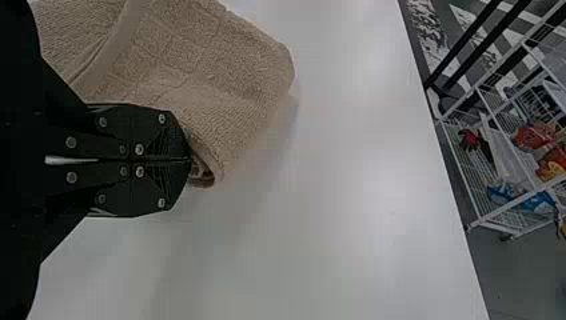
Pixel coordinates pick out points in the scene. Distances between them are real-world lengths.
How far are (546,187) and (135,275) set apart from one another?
4.641 feet

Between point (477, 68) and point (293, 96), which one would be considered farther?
point (477, 68)

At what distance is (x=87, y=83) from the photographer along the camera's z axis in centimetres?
23.9

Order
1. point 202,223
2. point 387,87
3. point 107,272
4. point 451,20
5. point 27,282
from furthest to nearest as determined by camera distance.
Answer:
1. point 451,20
2. point 387,87
3. point 202,223
4. point 107,272
5. point 27,282

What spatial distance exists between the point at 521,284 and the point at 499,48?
3169 mm

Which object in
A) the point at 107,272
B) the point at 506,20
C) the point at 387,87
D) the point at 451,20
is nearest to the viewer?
the point at 107,272

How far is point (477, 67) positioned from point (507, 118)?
956 millimetres

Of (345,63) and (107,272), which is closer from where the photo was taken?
(107,272)

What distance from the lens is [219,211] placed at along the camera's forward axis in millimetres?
225

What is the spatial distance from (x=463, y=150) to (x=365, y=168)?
1.618 m

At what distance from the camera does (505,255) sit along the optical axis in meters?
1.391

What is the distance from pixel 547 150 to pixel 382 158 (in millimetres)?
1364

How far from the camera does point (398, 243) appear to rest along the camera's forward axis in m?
0.254

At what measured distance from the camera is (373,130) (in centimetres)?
34.1

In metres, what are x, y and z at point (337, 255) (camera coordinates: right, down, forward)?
(0.040, 0.077, 0.230)

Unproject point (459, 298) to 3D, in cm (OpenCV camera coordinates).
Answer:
(14.3, 11.6, 23.9)

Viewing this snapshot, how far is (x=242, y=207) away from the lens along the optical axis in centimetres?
23.2

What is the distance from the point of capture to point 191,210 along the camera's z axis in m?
0.219

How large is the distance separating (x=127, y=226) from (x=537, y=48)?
1.854m

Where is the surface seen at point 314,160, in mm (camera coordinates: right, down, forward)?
(26, 2, 285)

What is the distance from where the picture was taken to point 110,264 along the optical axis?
182 mm

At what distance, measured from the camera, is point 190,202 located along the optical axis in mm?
222

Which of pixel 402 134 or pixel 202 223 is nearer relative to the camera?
pixel 202 223
